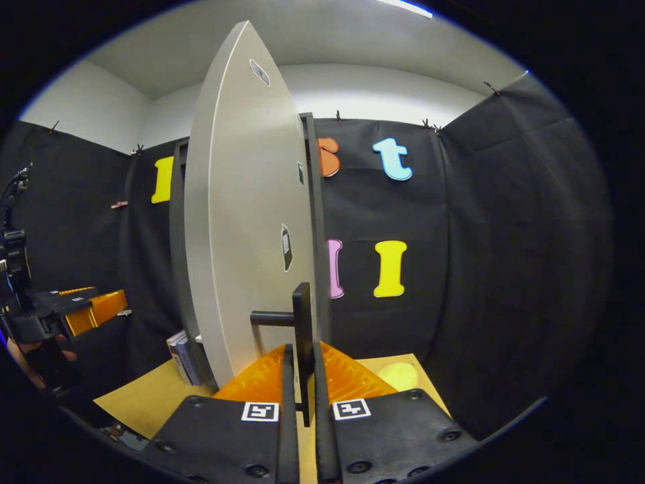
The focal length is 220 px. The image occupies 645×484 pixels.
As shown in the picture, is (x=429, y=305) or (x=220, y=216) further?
(x=429, y=305)

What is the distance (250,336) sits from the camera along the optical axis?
114 mm

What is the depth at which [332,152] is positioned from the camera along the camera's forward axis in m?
0.871

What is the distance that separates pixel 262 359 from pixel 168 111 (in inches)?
58.88

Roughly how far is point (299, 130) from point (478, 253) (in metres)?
0.795

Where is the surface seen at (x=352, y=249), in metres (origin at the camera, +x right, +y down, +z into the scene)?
(0.124, 0.033, 0.879)

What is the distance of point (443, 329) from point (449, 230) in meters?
0.517

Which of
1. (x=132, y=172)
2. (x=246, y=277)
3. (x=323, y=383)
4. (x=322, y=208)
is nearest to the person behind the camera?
(x=323, y=383)

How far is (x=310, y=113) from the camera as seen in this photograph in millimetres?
382

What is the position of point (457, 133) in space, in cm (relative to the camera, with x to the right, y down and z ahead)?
(65.4, -57.1, 73.8)

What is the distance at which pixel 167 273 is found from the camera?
824mm

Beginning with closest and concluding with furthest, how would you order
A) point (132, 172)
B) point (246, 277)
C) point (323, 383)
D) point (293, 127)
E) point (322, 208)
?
point (323, 383), point (246, 277), point (293, 127), point (322, 208), point (132, 172)

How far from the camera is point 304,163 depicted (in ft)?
1.157

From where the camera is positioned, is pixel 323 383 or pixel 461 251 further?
pixel 461 251

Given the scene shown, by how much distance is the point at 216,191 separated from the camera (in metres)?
0.096

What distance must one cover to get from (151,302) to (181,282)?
0.619m

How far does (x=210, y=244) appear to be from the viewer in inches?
3.53

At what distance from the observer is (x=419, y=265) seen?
0.883 metres

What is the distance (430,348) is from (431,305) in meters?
0.277

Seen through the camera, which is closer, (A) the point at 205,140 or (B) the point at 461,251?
(A) the point at 205,140

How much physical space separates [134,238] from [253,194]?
1.071 meters

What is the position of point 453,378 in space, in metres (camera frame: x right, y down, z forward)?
(0.609, 0.666, 0.632)

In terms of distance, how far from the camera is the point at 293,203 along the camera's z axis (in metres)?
0.254
